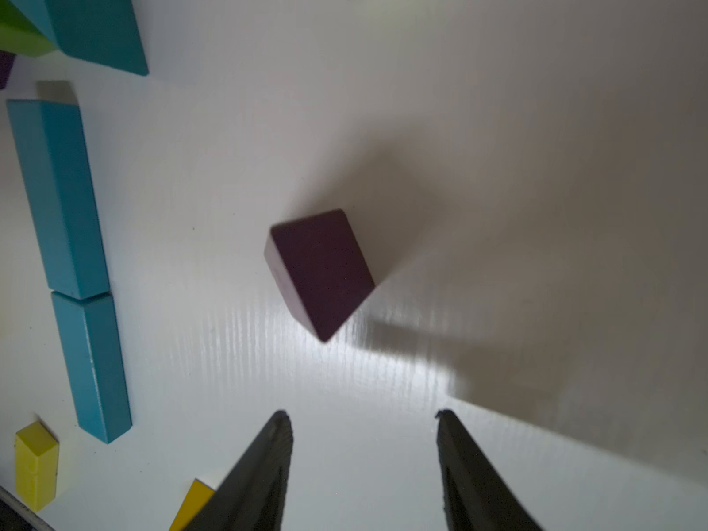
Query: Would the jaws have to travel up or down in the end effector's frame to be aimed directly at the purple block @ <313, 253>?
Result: Shift up.
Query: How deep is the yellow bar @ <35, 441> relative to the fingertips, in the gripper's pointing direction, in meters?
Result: Something like 0.084 m.
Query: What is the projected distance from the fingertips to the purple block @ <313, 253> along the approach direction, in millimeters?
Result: Around 14 mm forward.
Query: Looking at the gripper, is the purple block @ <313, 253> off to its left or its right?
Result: Left for the purple block @ <313, 253>.
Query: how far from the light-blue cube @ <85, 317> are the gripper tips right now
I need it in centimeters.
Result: roughly 15.9 cm
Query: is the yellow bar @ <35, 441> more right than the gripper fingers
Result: Nope.
